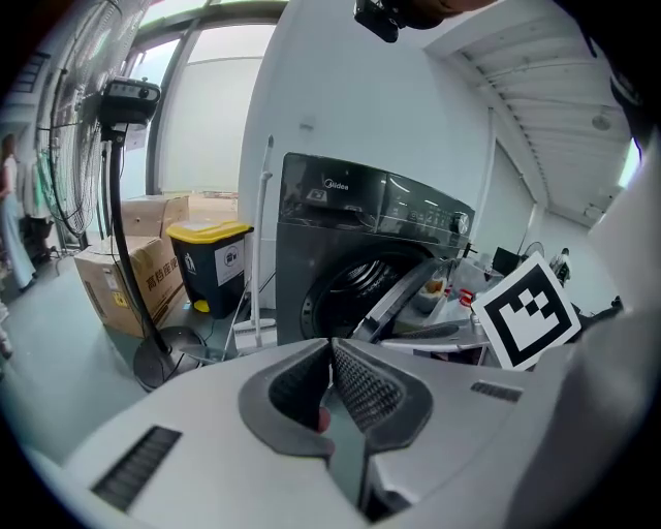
> the depth at the machine at pixel (342, 222) in mm?
Approximately 321 mm.
> What's the camera's distance to pixel (319, 286) in mm?
Approximately 388 mm.
> How far is pixel (285, 204) from where the picture was taken in mm?
Approximately 293 mm.
